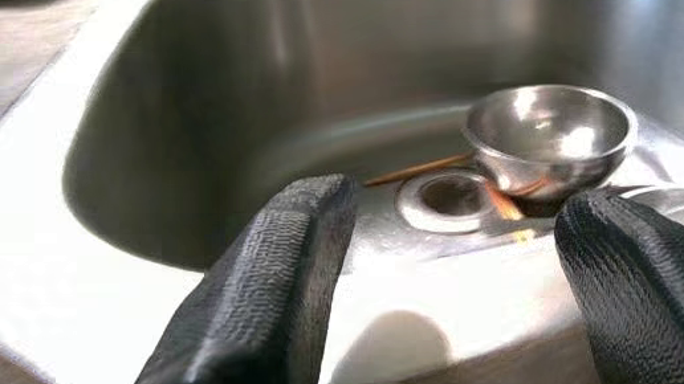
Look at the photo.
1. To hold on to the small steel bowl at (x=546, y=142) for as long as possible while panning, which way should the camera go, right or left?
right
2. Would you be wrong to say the small steel bowl at (x=546, y=142) is in neither the centre nor the right of the picture?
yes
